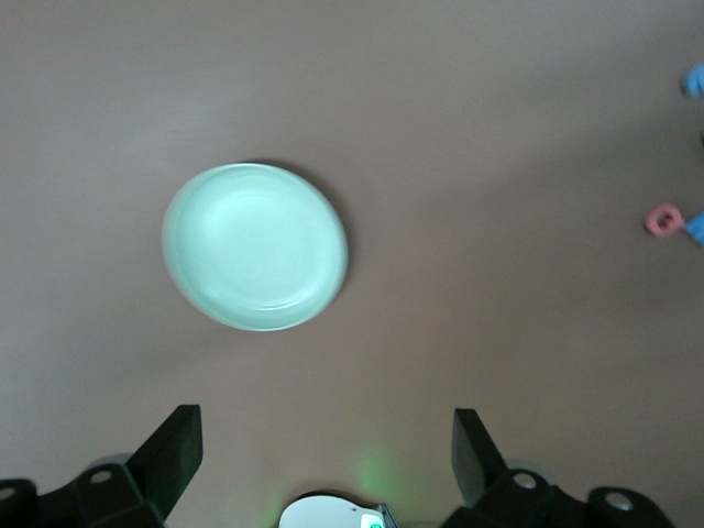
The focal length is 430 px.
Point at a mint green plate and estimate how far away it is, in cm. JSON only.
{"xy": [253, 237], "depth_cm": 49.2}
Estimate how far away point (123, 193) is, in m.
0.483
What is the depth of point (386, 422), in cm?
58.8
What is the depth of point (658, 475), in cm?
60.2
